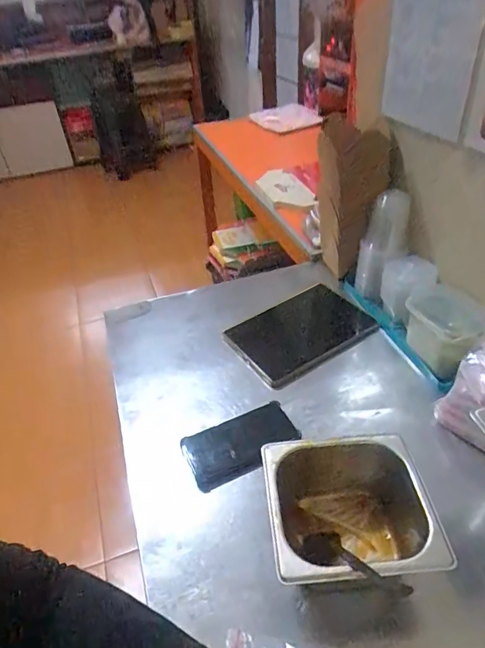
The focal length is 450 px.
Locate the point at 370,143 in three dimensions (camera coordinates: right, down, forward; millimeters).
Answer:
(232, -328, 815)

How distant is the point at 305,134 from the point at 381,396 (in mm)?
1438

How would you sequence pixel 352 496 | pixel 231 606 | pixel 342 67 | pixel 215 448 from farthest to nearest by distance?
pixel 342 67
pixel 215 448
pixel 352 496
pixel 231 606

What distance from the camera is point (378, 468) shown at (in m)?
0.563

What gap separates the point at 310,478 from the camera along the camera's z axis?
572 mm

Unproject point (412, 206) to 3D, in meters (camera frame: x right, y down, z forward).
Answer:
(0.305, -0.211, 0.806)

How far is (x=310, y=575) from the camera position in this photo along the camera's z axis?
433 mm

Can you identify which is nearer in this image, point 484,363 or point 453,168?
point 484,363

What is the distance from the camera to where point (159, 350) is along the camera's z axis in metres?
0.813

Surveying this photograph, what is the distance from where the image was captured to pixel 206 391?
2.443 feet

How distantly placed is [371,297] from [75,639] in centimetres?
74.2

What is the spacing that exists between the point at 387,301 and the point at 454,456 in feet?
0.933

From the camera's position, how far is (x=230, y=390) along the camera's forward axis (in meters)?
0.745

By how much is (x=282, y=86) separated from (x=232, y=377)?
2.214 m

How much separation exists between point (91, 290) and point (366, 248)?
213.0 centimetres

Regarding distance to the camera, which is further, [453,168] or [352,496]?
[453,168]

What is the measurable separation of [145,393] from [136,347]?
11.3cm

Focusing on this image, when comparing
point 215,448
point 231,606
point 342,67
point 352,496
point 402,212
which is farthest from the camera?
point 342,67

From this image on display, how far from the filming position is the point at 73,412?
0.772m

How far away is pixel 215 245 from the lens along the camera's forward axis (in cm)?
222.5

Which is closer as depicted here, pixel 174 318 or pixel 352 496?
pixel 352 496

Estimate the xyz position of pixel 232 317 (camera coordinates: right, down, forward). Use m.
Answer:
(-0.019, -0.012, 0.880)

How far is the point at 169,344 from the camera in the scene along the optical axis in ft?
2.717
